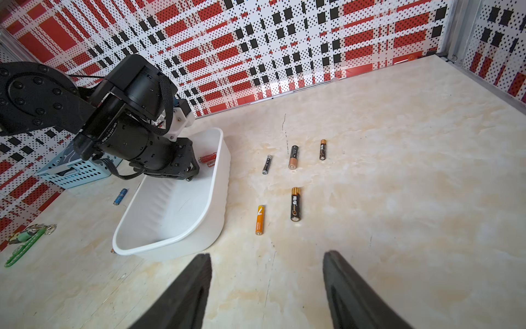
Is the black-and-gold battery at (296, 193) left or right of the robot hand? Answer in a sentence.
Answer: With respect to the fingers, the black-and-gold battery at (296, 193) is located on the right.
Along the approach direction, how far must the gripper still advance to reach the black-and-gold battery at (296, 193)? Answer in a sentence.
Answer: Depth-wise, along the approach, the black-and-gold battery at (296, 193) lies in front of the fingers by 6.8 in.
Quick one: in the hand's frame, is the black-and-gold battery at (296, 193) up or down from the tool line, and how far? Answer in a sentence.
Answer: The gripper's vertical error to the black-and-gold battery at (296, 193), expressed in its own frame, is 3.2 in down.
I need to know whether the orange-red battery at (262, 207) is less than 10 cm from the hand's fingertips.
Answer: no
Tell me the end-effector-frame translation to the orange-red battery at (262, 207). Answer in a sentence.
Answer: In the end effector's own frame, reaching the orange-red battery at (262, 207) takes a move of 0.2 in left, 4.1 in down and 6.7 in forward.
